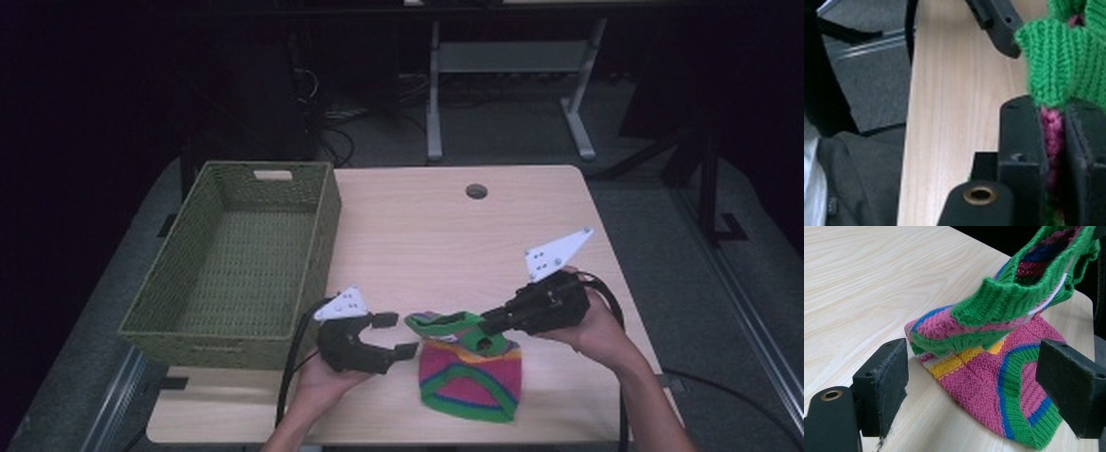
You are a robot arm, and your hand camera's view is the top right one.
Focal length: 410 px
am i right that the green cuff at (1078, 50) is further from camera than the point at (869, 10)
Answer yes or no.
no
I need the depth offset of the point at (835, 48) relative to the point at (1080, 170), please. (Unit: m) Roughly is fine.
1.4 m
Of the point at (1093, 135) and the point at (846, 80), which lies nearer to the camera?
the point at (1093, 135)
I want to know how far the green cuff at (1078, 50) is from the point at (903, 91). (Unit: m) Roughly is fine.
1.2 m
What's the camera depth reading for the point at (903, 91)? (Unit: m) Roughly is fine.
1.3 m
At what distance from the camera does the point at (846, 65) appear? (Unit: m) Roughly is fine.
1.4 m
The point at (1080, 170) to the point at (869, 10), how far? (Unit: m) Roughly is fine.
1.6 m
